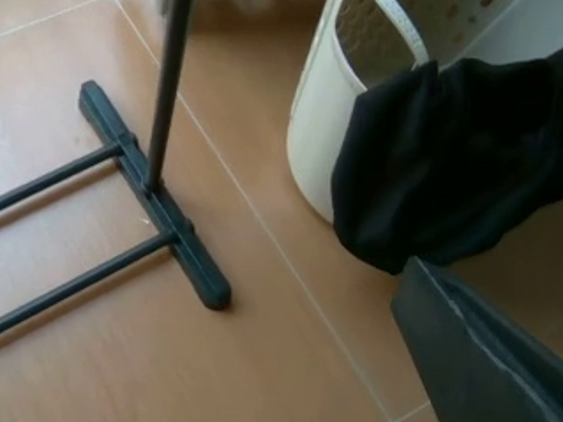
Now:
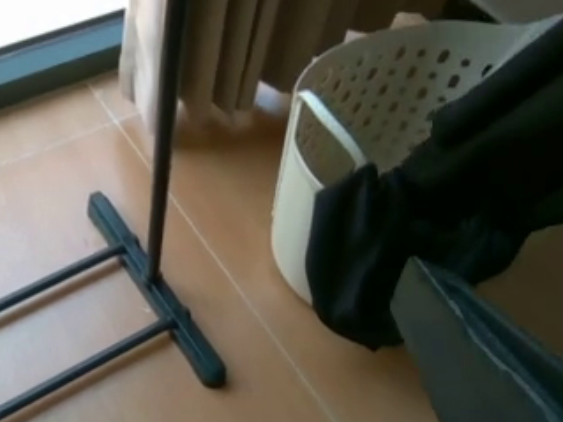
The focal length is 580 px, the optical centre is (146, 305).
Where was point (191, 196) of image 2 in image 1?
[195, 87]
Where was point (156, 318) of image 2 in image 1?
[155, 231]
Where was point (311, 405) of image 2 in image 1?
[321, 330]
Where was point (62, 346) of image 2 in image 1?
[51, 260]
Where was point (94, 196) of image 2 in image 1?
[86, 86]
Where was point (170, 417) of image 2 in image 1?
[168, 341]
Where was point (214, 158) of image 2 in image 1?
[225, 42]
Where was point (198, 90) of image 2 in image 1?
out of view
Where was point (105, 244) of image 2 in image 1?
[99, 144]
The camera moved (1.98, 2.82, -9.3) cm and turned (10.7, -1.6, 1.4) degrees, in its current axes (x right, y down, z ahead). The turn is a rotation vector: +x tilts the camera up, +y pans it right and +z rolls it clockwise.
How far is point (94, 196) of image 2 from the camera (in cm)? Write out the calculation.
In image 1: (86, 86)
Lens distortion: small
Corrected for the turn = (86, 86) rotated by (-10.7, 1.6, -1.4) degrees = (101, 204)
Disparity in y = 204 - 196 = 8 px, too small to triangulate
Estimated depth ≈ 103.2 cm
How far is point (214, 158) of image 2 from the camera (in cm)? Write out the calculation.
In image 1: (225, 42)
Lens distortion: small
Corrected for the turn = (225, 42) rotated by (-10.7, 1.6, -1.4) degrees = (231, 161)
Disparity in x = 231 - 214 = 17 px
Pixels from centre = 231 - 146 = 85 px
Depth = (focal length × move right - pixels from centre × move ahead) / disparity = (580 × 1.98 - 85 × (-9.3)) / 17 = (1148.4 - (-790.5)) / 17 = 1938.9 / 17 = 114.1 cm
